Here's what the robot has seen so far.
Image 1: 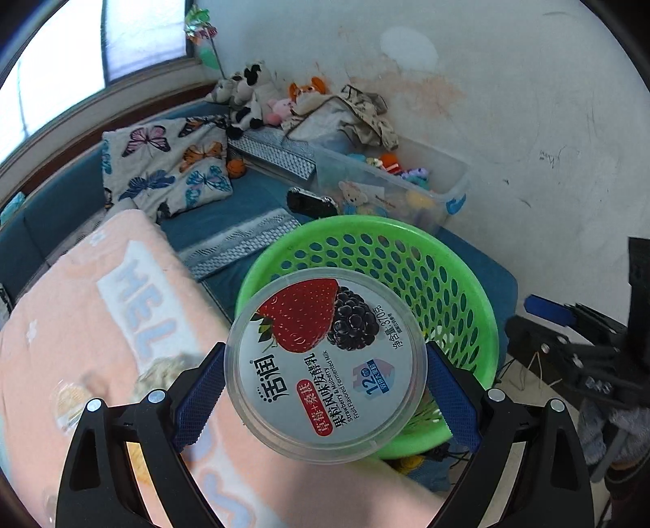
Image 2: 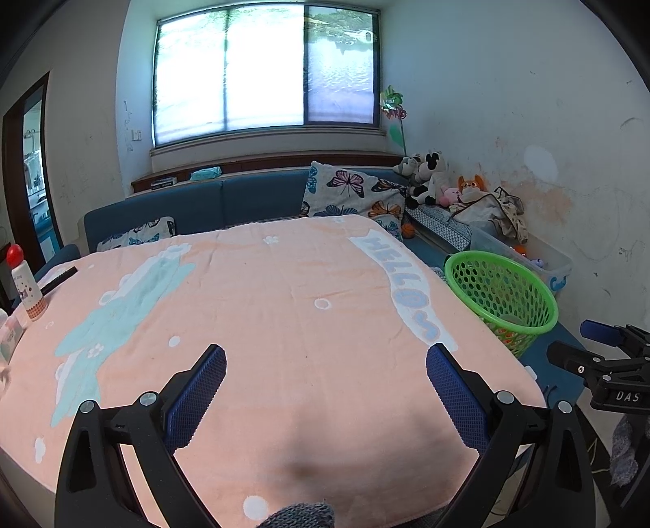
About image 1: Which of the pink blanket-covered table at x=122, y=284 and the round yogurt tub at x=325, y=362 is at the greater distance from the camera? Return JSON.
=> {"answer": "pink blanket-covered table"}
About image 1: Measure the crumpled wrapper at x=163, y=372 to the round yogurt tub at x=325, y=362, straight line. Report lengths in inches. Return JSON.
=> {"answer_in": 5.5}
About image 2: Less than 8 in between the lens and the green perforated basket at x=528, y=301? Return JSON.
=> {"answer": false}
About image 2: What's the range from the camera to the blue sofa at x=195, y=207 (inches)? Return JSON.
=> {"answer_in": 49.4}
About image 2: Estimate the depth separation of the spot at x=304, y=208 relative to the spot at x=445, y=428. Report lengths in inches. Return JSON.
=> {"answer_in": 45.0}
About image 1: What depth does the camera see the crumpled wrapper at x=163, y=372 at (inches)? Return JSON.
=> {"answer_in": 5.9}
